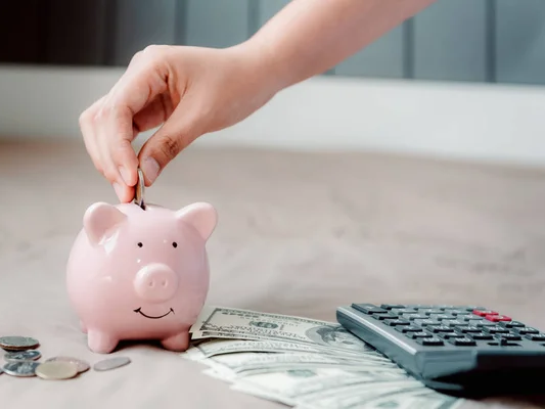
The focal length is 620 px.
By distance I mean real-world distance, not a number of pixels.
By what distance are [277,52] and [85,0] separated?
0.81 meters

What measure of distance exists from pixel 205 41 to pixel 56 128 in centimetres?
38

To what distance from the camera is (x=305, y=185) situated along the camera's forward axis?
3.72ft

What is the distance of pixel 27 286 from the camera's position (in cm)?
67

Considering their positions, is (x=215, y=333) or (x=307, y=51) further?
(x=307, y=51)

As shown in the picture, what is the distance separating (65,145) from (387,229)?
0.69m

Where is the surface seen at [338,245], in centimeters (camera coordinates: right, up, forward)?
(10, -6, 92)

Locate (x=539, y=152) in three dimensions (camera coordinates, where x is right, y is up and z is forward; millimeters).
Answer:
(587, 114, 1376)

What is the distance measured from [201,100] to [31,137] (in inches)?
32.7

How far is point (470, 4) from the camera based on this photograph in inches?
55.2

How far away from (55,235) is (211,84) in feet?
1.21

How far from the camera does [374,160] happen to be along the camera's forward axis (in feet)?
4.11

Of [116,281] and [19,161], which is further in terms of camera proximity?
[19,161]

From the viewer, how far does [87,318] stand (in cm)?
49

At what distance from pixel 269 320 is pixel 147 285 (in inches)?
5.8

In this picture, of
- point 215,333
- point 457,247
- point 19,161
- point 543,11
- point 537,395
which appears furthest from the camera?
point 543,11

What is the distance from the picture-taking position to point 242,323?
1.83ft

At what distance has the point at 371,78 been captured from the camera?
140cm

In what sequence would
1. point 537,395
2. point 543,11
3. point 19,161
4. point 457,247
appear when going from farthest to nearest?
point 543,11, point 19,161, point 457,247, point 537,395

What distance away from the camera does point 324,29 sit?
2.51ft

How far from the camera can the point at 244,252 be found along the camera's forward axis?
0.87 m

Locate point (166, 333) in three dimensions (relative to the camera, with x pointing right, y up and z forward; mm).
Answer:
(-84, -102, 491)

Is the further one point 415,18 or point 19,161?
point 415,18
